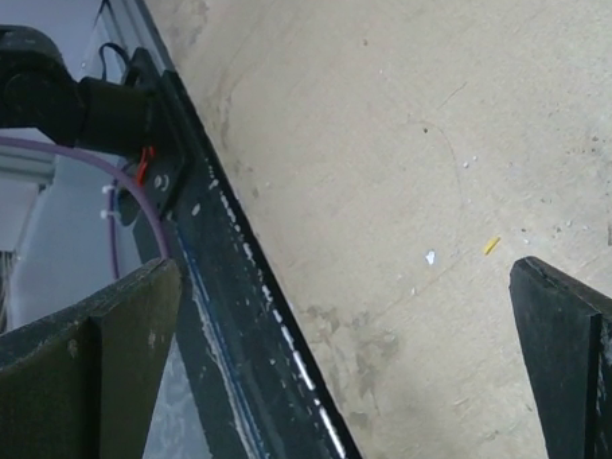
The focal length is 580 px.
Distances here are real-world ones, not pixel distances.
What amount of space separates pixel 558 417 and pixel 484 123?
5.92 inches

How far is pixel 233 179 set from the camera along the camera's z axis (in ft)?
1.370

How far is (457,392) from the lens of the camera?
9.36 inches

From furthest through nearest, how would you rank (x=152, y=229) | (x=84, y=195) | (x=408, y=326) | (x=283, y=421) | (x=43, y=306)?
(x=43, y=306) > (x=84, y=195) > (x=152, y=229) > (x=283, y=421) > (x=408, y=326)

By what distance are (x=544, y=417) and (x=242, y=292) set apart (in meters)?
0.273

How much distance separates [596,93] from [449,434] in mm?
146

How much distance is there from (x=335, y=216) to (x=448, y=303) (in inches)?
3.60

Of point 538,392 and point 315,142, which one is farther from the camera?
point 315,142

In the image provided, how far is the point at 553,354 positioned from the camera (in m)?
0.117

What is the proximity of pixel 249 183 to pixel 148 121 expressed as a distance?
0.169m

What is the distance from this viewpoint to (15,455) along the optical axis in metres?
0.081

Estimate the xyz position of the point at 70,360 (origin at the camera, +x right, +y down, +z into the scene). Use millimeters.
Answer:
(-37, 21, 96)

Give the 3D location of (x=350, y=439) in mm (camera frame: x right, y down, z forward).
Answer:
(22, 103, 288)

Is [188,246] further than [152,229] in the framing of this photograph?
No

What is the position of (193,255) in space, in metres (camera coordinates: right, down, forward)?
(-0.084, 0.019, 0.445)

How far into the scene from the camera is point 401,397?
263 mm

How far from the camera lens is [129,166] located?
1.823ft

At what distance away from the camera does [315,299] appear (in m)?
0.324

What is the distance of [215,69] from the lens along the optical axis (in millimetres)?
460

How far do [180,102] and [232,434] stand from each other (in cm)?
27.2

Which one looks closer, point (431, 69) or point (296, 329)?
point (431, 69)

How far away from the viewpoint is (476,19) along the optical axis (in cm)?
24.7

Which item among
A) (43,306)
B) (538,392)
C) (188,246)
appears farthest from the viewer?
(43,306)
